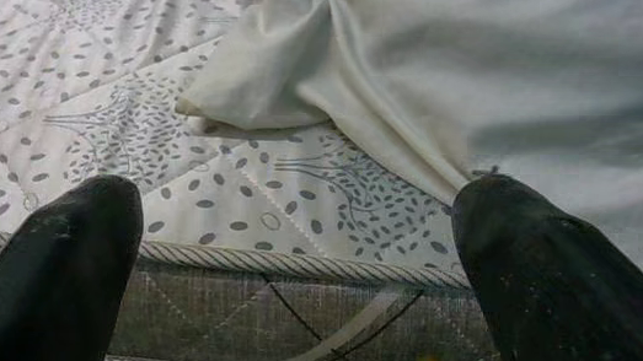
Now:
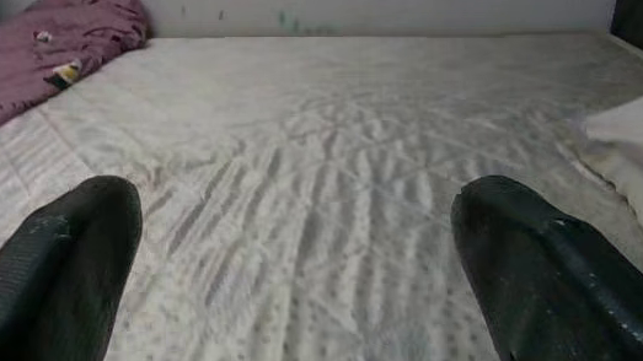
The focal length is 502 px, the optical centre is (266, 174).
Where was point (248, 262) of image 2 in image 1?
out of view
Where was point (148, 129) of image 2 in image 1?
out of view
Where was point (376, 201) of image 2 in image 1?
out of view
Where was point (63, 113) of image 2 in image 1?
out of view
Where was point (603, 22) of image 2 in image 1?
out of view
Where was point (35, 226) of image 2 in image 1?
on the gripper
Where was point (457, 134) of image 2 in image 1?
out of view
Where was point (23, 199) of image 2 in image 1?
out of view
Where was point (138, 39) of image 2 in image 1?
out of view
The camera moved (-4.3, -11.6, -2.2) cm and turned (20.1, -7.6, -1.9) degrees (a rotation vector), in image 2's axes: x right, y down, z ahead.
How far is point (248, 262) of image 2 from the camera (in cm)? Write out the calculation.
Match in image 1: out of view, so can't triangulate
Estimated depth: about 51.5 cm
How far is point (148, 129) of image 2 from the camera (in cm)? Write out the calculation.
Match in image 1: out of view, so can't triangulate
Estimated depth: about 86.1 cm
